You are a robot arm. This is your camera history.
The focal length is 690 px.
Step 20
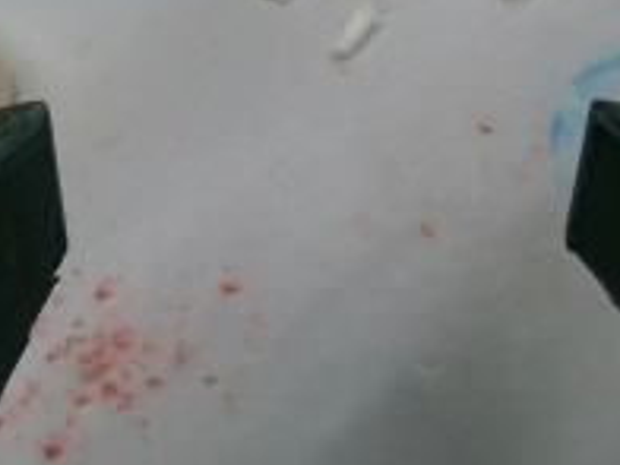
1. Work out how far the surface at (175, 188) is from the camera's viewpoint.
Around 175 mm.
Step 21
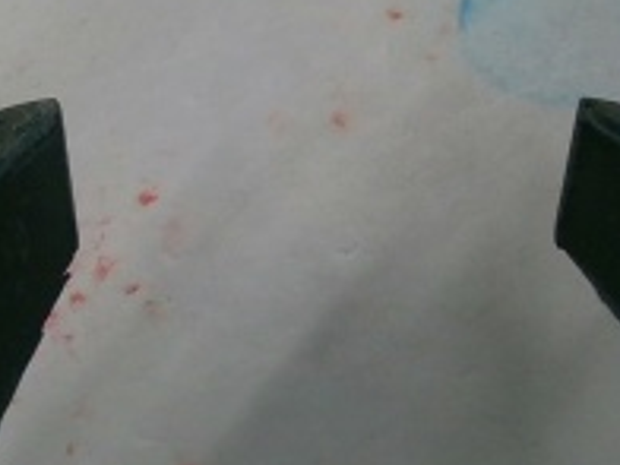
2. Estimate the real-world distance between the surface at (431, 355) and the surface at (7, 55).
Around 143 mm.
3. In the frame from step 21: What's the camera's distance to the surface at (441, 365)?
Around 119 mm.
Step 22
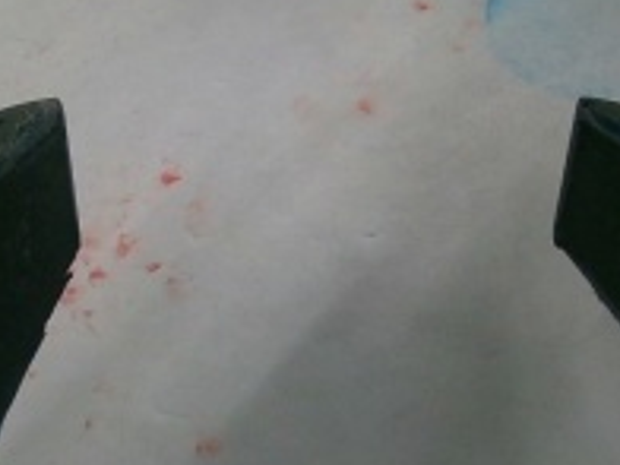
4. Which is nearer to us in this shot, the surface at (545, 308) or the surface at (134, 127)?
The surface at (545, 308).
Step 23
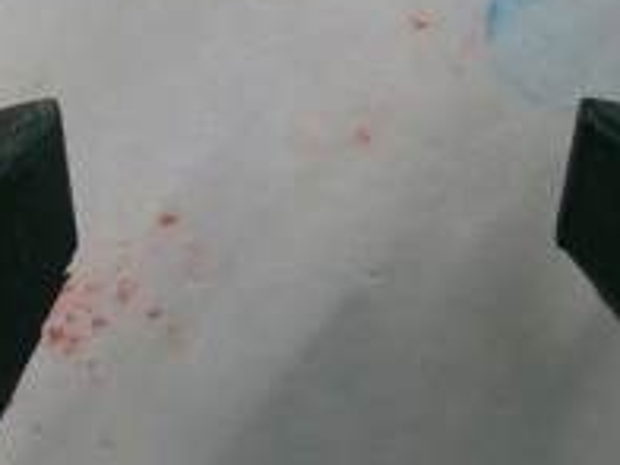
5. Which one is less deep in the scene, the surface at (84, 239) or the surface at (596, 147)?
The surface at (596, 147).
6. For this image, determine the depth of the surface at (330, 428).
Around 120 mm.
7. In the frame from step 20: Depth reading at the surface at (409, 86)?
Around 171 mm.
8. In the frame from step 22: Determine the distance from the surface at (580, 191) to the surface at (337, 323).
Around 51 mm.
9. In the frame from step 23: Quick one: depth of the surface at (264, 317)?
Around 132 mm.
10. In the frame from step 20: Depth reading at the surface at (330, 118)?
Around 173 mm.
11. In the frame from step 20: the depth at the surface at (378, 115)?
Around 169 mm.
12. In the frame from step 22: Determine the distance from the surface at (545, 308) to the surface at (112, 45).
Around 123 mm.
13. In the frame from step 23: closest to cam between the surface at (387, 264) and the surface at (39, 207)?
The surface at (39, 207).
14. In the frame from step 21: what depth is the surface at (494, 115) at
Around 136 mm.
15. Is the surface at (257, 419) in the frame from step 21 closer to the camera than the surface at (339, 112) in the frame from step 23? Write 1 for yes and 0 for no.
1
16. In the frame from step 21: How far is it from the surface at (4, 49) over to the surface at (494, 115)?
Around 136 mm.
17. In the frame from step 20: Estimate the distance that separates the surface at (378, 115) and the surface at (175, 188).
Around 54 mm.
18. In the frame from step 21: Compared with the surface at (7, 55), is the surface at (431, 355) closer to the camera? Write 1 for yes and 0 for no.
1
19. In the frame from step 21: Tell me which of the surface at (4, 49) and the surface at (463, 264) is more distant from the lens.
The surface at (4, 49).
